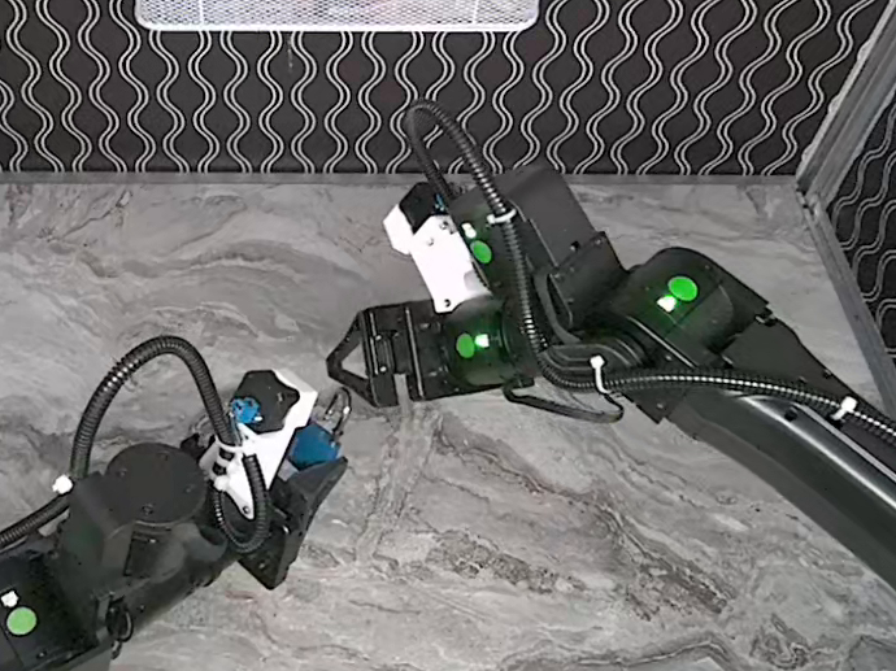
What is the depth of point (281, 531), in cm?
61.0
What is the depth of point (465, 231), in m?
0.547
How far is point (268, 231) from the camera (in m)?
1.176
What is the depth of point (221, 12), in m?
0.919
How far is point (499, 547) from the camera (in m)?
0.924
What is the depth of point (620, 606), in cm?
88.8
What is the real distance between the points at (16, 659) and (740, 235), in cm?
97.7
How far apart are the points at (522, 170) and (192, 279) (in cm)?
61.7
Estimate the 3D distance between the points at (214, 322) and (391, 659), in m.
0.411
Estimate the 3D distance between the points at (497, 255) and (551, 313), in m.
0.045
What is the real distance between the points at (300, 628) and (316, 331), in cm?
32.9
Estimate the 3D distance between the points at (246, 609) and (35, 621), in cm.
38.6
